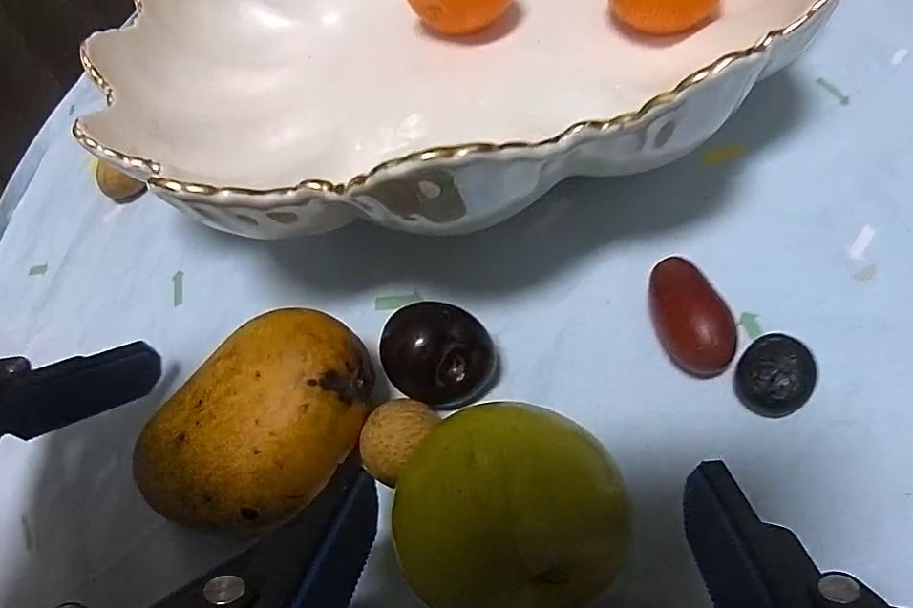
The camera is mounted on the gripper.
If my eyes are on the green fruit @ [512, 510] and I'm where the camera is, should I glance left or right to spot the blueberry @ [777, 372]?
Right.
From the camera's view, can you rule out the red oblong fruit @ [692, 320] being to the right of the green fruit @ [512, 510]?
No.
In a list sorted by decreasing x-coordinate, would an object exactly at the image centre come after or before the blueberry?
After.
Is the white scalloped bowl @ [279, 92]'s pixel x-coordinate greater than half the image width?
No.
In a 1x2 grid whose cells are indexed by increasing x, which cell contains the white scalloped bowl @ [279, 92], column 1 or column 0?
Column 0.
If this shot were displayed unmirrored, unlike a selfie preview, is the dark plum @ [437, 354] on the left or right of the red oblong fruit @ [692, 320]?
Left.
